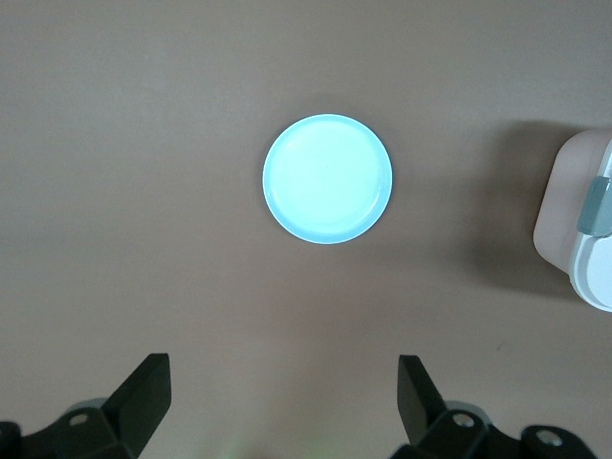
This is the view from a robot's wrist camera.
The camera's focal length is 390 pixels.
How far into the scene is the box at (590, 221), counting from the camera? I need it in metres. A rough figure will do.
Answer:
0.42 metres
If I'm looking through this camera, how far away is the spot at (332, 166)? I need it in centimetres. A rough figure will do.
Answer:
56 centimetres
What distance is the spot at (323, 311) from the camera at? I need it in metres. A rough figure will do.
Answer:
0.62 metres
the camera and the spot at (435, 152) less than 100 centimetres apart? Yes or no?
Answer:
yes
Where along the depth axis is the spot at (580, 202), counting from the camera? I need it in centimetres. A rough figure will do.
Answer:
46 centimetres
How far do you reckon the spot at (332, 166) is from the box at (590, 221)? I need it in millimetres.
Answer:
321 millimetres
